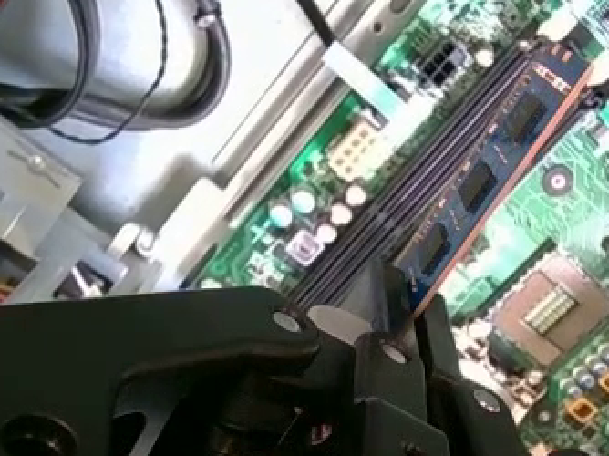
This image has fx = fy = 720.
The span of the square processor socket @ (557, 305) from edge to edge is 4.0 centimetres.
The square processor socket @ (557, 305) lies at roughly 29.6 centimetres from the camera.
